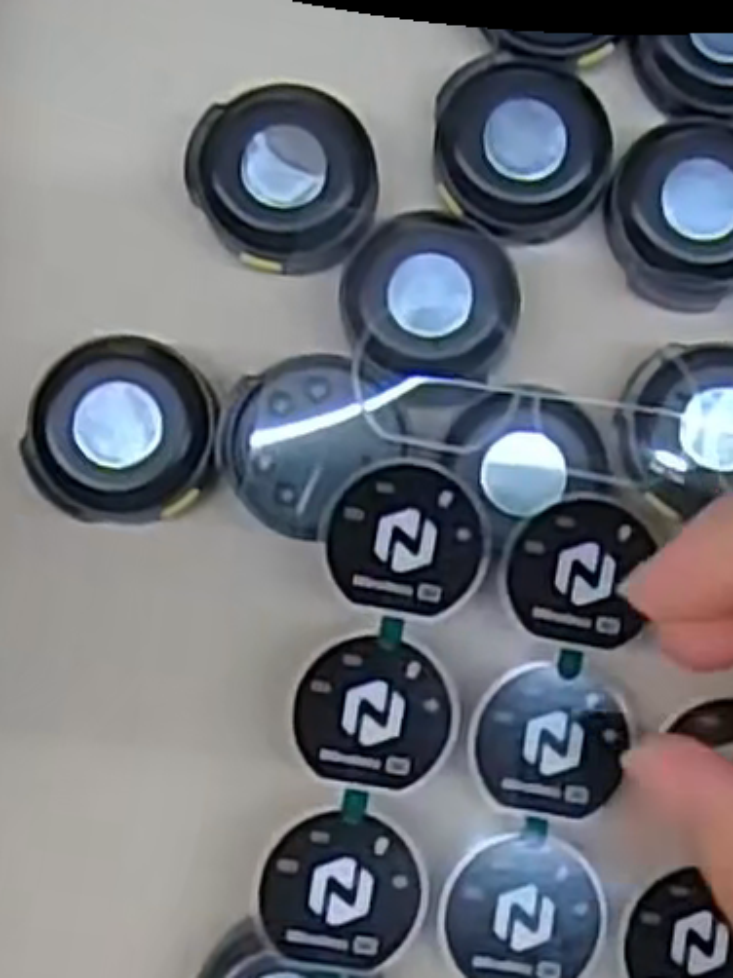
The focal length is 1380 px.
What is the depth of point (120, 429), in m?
0.22
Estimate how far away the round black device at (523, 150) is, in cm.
23.1
